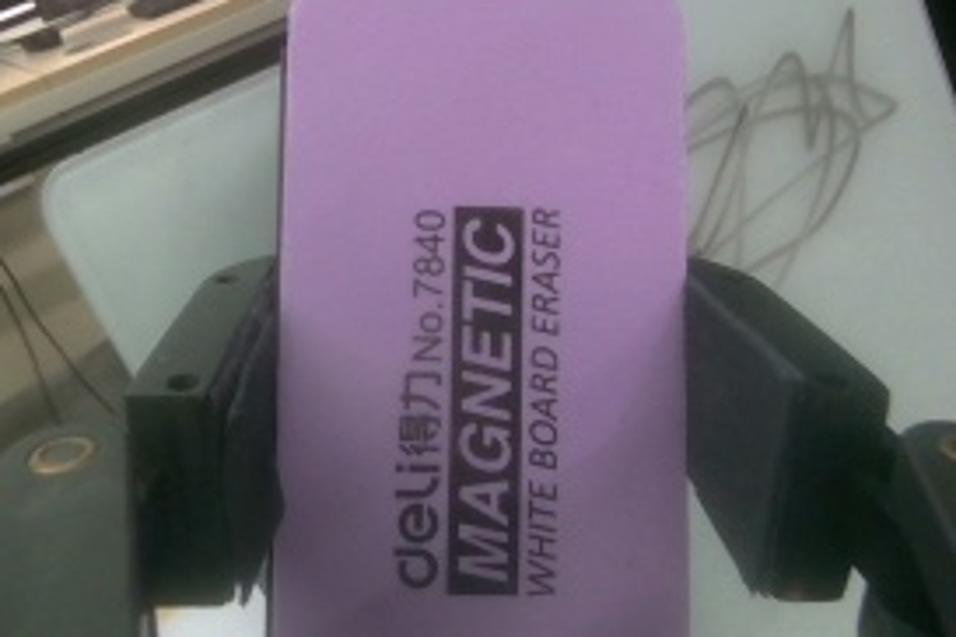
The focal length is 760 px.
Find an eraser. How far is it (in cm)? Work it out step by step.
Position in the image: (485, 533)
Edge pixels: (281, 322), (681, 322)
Apparent span = 681 − 281 = 400 px
Real span ≈ 4.3 cm
Distance = focal length × real span / apparent span = 760 × 4.3 / 400 = 8.2 cm
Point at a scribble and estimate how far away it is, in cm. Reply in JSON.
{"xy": [779, 131], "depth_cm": 17.7}
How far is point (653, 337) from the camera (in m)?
0.083
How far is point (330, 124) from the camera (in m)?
0.081
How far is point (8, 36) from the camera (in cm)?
159.8
